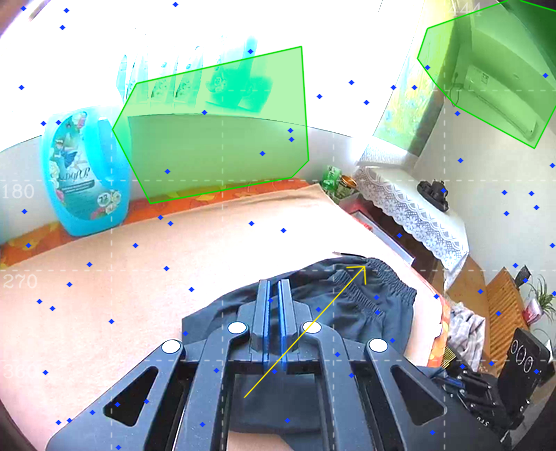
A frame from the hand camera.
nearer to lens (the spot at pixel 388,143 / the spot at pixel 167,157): the spot at pixel 167,157
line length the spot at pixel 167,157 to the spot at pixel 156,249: 0.193 metres
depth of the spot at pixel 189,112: 0.348 metres
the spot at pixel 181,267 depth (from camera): 0.297 metres
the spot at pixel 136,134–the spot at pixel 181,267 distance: 0.252 metres
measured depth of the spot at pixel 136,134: 0.300 metres
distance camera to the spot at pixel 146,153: 0.339 metres
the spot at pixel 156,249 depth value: 0.305 metres
